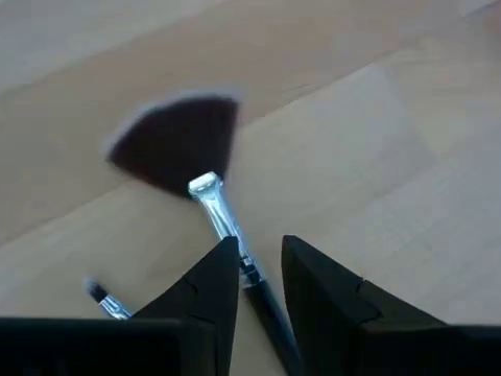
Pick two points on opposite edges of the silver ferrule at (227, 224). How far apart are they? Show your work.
Real size ≈ 4.1 cm
Endpoints: (200, 177), (259, 281)
Size in the image = sqrt((259 - 200)^2 + (281 - 177)^2) = 120 px
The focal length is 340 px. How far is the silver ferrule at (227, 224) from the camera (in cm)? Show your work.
Depth = focal length * real size / size in the image = 340 * 4.1 / 120 = 11.6 cm
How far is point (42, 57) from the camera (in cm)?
11.9
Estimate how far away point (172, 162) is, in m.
0.119
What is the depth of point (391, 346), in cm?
4.7
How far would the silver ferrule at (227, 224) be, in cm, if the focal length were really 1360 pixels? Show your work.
Depth = focal length * real size / size in the image = 1360 * 4.1 / 120 = 46.5 cm
